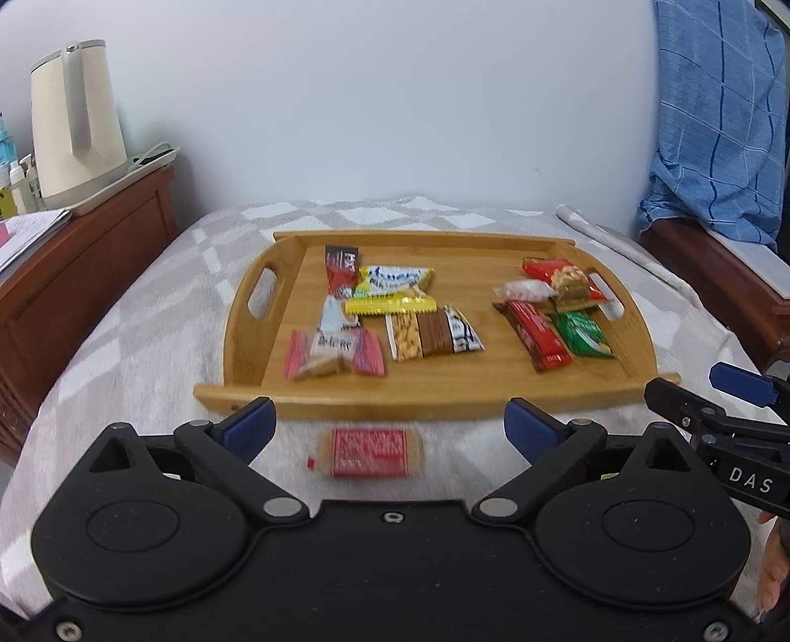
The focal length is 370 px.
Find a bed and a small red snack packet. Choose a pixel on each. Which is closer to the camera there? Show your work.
Bed: pixel (124, 346), depth ≈ 31.1 cm
Small red snack packet: pixel (372, 452), depth ≈ 22.1 cm
Depths: 22.1 < 31.1
Closer: small red snack packet
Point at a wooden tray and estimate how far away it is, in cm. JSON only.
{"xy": [445, 395], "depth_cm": 23.2}
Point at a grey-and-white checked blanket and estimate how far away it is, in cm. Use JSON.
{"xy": [148, 346], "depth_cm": 30.8}
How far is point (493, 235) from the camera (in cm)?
42.9
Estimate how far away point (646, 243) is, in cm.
61.8
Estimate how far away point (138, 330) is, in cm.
33.0
